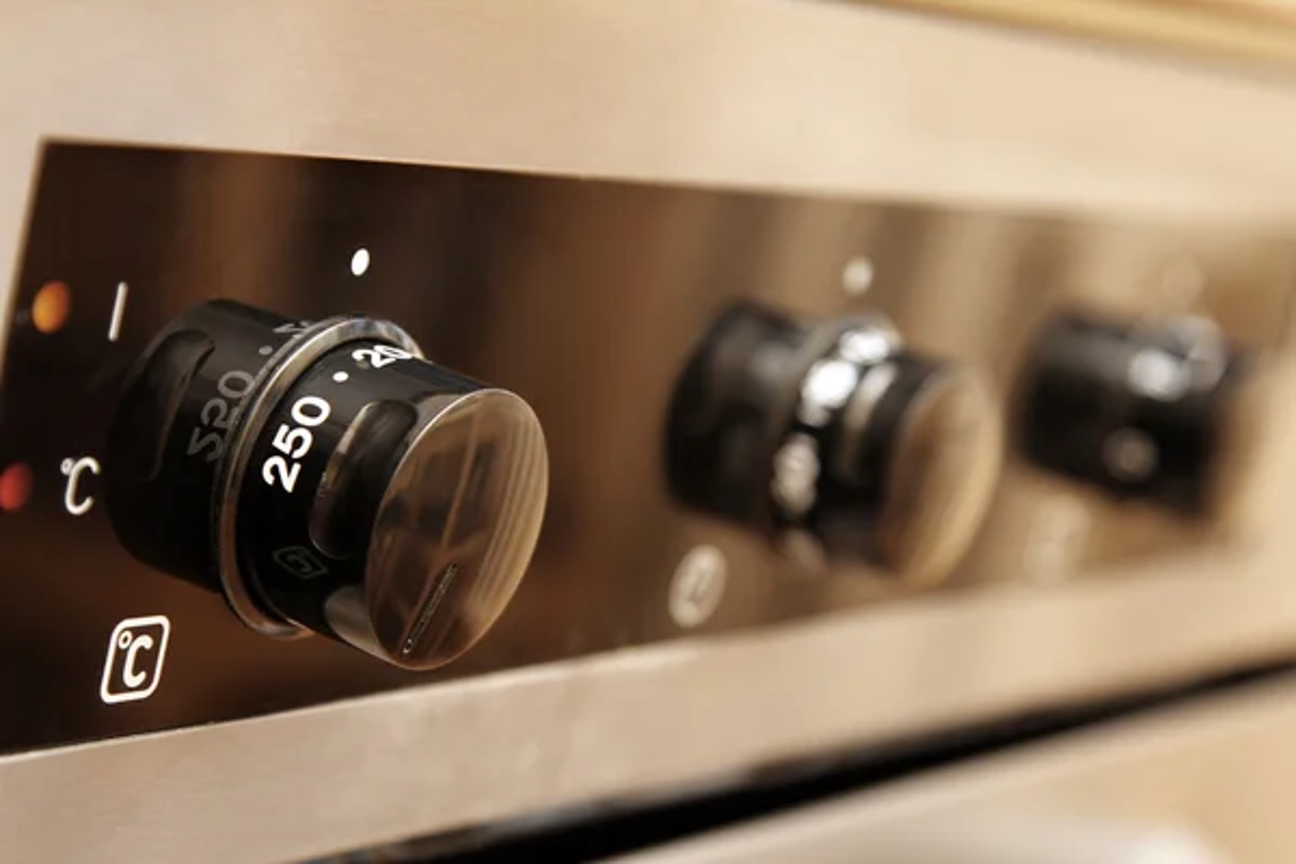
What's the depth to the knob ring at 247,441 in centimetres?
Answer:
Around 37.1 centimetres
